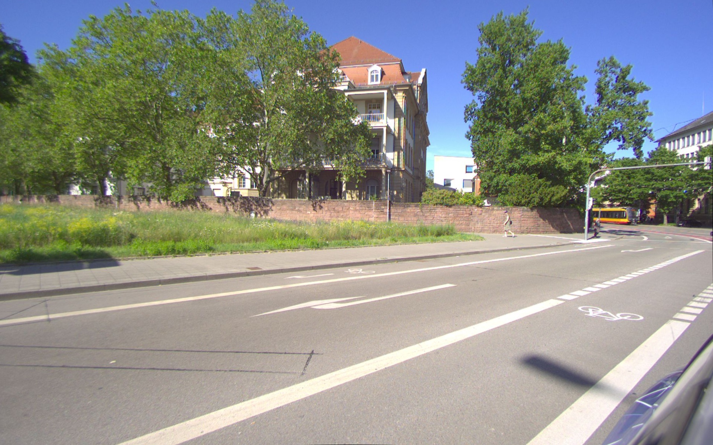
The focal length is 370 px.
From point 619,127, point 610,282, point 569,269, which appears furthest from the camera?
point 619,127

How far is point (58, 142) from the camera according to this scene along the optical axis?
110ft

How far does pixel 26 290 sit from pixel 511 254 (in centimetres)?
1564

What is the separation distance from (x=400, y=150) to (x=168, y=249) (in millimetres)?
34074

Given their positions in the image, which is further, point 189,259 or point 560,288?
point 189,259

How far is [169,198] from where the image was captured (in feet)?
108

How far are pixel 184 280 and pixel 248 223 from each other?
418 inches

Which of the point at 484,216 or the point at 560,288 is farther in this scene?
the point at 484,216

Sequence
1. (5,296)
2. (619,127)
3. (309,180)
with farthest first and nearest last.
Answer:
1. (309,180)
2. (619,127)
3. (5,296)

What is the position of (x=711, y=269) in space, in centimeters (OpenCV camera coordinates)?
(1122, 155, 1149)

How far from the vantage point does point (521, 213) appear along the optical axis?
31.6 metres

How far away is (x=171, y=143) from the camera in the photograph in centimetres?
3008

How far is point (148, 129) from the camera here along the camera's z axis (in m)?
36.3

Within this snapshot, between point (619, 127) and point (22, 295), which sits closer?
point (22, 295)

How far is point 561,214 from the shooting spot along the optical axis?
34.0 metres

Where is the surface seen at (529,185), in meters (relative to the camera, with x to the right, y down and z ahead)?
(15.24, -2.73, 31.61)

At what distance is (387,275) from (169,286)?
508 centimetres

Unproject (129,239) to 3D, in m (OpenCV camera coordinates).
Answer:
(-7.09, 0.64, 11.73)

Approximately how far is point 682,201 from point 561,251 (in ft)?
253

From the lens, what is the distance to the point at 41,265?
8780mm

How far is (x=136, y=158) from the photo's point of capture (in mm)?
36638

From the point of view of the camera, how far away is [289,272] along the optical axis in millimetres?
9821

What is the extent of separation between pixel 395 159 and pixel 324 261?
3250 centimetres
